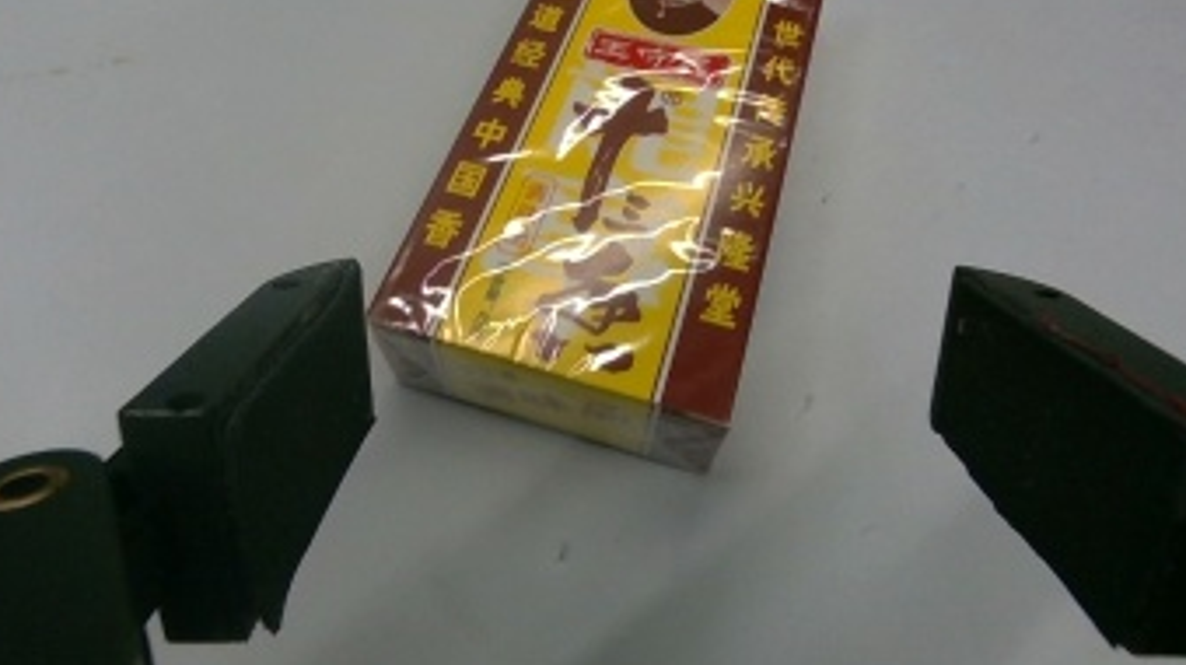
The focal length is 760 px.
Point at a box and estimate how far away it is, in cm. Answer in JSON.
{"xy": [565, 306], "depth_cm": 12.0}
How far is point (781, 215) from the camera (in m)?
0.160
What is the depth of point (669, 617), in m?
0.119
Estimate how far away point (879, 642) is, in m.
0.117
